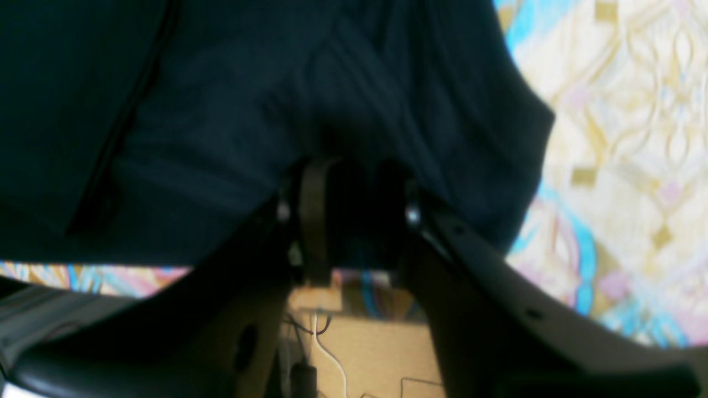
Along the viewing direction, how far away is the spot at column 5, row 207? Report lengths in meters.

About 0.152 m from the camera.

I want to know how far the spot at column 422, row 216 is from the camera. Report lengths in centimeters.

Around 8.6 cm.

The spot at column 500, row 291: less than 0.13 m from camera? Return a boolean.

true

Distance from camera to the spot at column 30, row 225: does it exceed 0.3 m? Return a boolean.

false

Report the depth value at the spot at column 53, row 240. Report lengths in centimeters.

Around 15.3 cm.

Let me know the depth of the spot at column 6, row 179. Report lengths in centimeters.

Around 14.7 cm.

